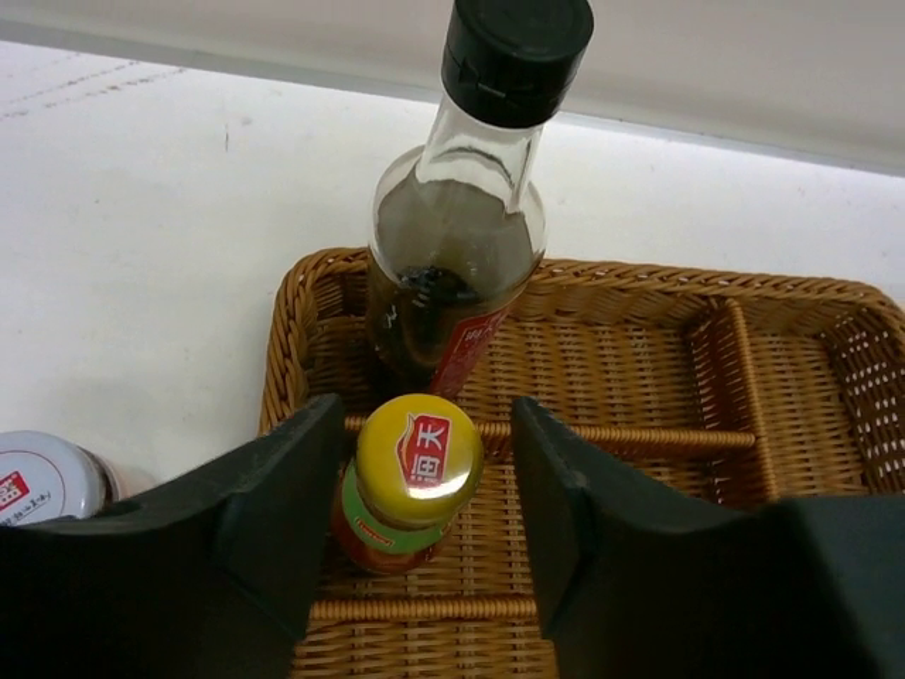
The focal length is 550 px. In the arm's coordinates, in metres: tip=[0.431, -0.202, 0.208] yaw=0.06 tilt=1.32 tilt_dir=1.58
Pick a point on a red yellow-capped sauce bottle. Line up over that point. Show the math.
Red yellow-capped sauce bottle: at (416, 467)
Where the gripper would land: (424, 408)
Error right in the image ~ -0.003 m
Error up in the image ~ -0.017 m
Image right, in the arm's axes = (cos(yaw), sin(yaw)) = (cos(0.06), sin(0.06)) = (0.998, 0.060)
Image up, in the arm's axes = (-sin(yaw), cos(yaw)) = (-0.060, 0.998)
Move = error right * image right + error up * image up = -0.003 * (0.998, 0.060) + (-0.017) * (-0.060, 0.998) = (-0.002, -0.017) m
New position = tip + move = (0.431, -0.202) + (-0.002, -0.017) = (0.429, -0.219) m
Distance to move = sqrt((-0.002)**2 + (-0.017)**2) = 0.017 m
Lined up to begin with (within 0.02 m)? 0.017 < 0.02, so yes
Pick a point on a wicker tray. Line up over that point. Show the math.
Wicker tray: at (752, 389)
Where the gripper would land: (424, 408)
Error right in the image ~ 0.208 m
Error up in the image ~ 0.063 m
Image right, in the arm's axes = (cos(yaw), sin(yaw)) = (cos(0.06), sin(0.06)) = (0.998, 0.060)
Image up, in the arm's axes = (-sin(yaw), cos(yaw)) = (-0.060, 0.998)
Move = error right * image right + error up * image up = 0.208 * (0.998, 0.060) + 0.063 * (-0.060, 0.998) = (0.204, 0.075) m
New position = tip + move = (0.431, -0.202) + (0.204, 0.075) = (0.635, -0.127) m
Distance to move = sqrt(0.204**2 + 0.075**2) = 0.217 m
Lined up to begin with (within 0.02 m)? 0.217 >= 0.02, so no
